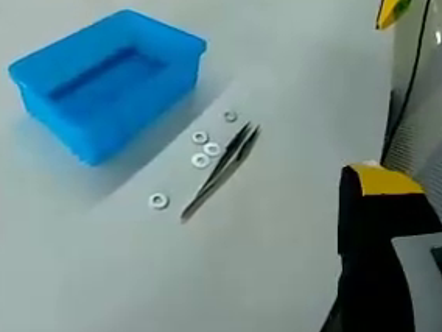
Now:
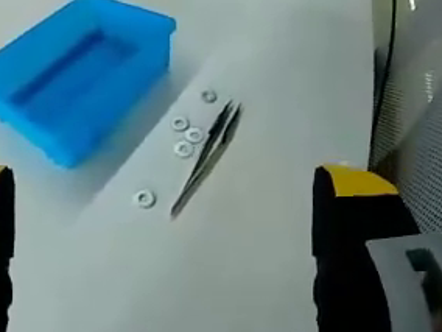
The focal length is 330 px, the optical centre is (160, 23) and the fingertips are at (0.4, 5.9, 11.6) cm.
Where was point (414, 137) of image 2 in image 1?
[419, 171]
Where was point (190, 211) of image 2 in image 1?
[200, 216]
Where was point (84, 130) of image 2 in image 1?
[110, 132]
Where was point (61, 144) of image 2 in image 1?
[87, 142]
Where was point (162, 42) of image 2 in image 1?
[192, 62]
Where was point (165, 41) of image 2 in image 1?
[195, 61]
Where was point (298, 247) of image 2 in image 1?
[300, 259]
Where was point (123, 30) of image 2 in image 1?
[156, 47]
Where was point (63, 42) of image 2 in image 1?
[98, 52]
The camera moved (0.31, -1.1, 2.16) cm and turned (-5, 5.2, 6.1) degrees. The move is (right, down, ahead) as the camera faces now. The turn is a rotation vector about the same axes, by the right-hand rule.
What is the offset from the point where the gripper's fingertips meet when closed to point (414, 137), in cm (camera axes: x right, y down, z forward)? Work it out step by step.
Match in image 1: (419, 171)
Lens distortion: too large to triangulate
Depth ≈ 22.3 cm
Right of the camera ≈ 23.5 cm
Down from the camera ≈ 10.6 cm
Offset = (right, down, depth) - fingertips = (23.5, 10.6, 22.3) - (0.4, 5.9, 11.6) = (23.1, 4.7, 10.7) cm
Between the fingers? no
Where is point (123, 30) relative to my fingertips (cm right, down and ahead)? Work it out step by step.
Match in image 1: (156, 47)
Lens distortion: small
Corrected for the turn = (156, 47) rotated by (5, -5.2, -6.1) degrees = (127, 20)
Shift in y = 20 - 30 = -10 px
Pixels from centre = 20 - 23 = -3 px
Depth = (focal length · move down - pixels from centre · move ahead) / shift = (330 · (-1.1) - (-3) · 2.16) / (-10) = (-363 - (-6.48)) / (-10) = -356.52 / (-10) = 35.7 cm
Right of the camera = (x - centre x) · depth / focal length = (123 - 160) · 35.7 / 330 = -4.0 cm
Down from the camera = (y - centre y) · depth / focal length = (30 - 23) · 35.7 / 330 = 0.8 cm
Offset = (right, down, depth) - fingertips = (-4.0, 0.8, 35.7) - (0.4, 5.9, 11.6) = (-4.4, -5.1, 24.1) cm
Between the fingers? no
